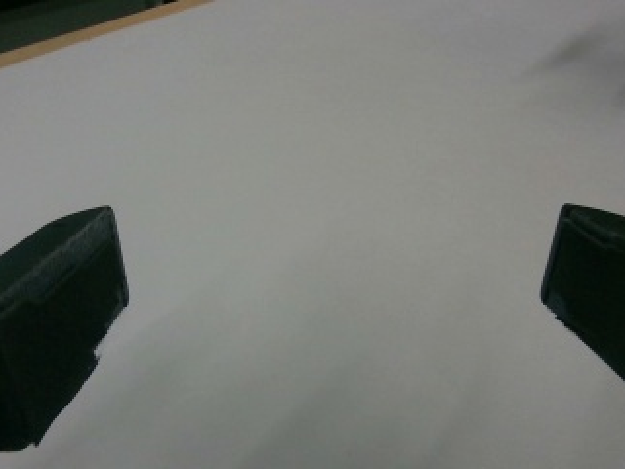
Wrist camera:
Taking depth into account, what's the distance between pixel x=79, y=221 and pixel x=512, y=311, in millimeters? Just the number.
145
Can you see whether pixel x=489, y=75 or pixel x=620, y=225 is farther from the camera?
pixel x=489, y=75
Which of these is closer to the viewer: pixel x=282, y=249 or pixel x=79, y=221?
pixel x=79, y=221
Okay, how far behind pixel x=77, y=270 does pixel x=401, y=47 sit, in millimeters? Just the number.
273
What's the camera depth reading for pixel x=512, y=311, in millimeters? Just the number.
157
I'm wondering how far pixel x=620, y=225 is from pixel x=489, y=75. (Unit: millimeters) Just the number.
266
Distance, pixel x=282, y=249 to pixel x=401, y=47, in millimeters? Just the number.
240
